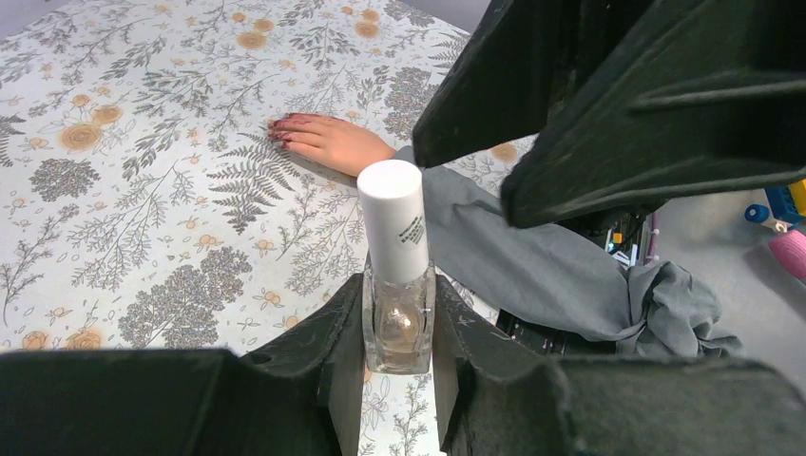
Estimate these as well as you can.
In real life, the small white cylindrical cap is about 3.3 cm long.
The distance between the lens and the floral cloth is 42.9 cm.
From the image, the width of the small white cylindrical cap is estimated at 1.4 cm.
The distance from the camera to the bottle is 11.0 cm.
In this image, the depth of the small white cylindrical cap is roughly 9.5 cm.
